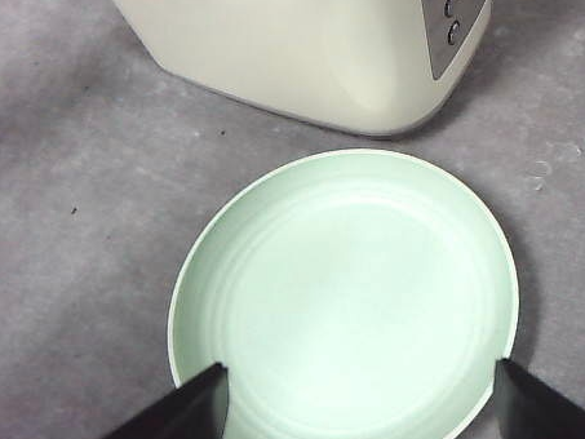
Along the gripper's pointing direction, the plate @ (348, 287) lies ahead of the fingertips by 0.217 m.
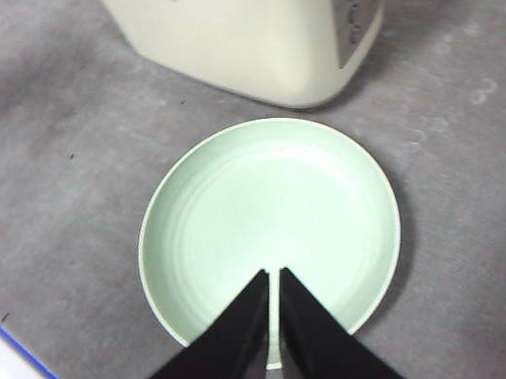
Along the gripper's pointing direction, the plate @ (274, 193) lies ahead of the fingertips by 0.234 m.
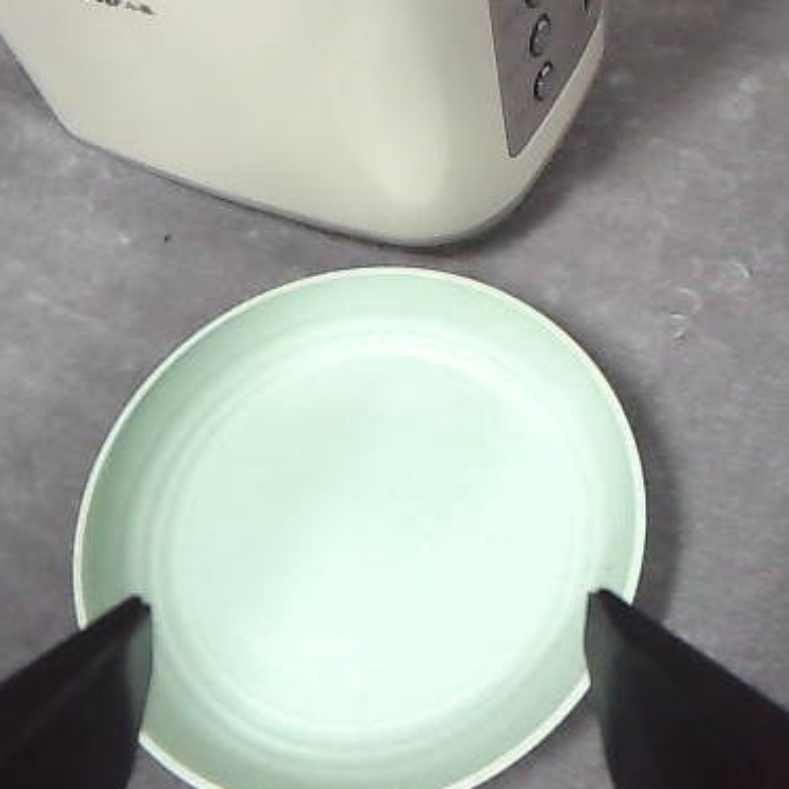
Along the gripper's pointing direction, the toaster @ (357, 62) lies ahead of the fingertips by 0.220 m.
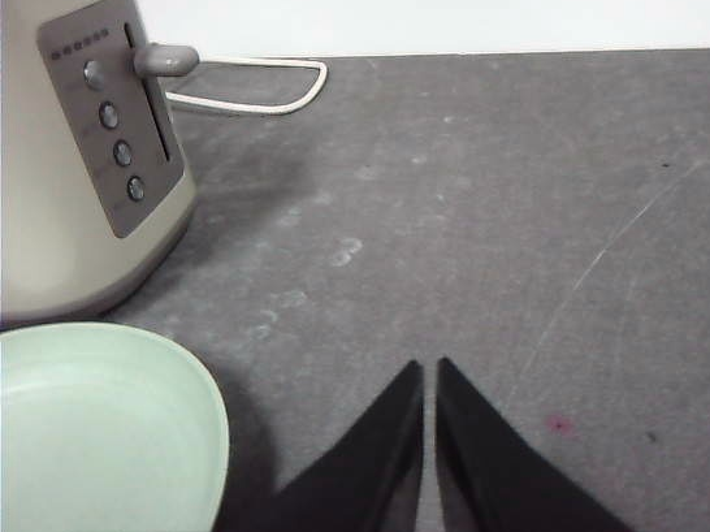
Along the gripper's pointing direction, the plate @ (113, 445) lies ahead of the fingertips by 0.102 m.
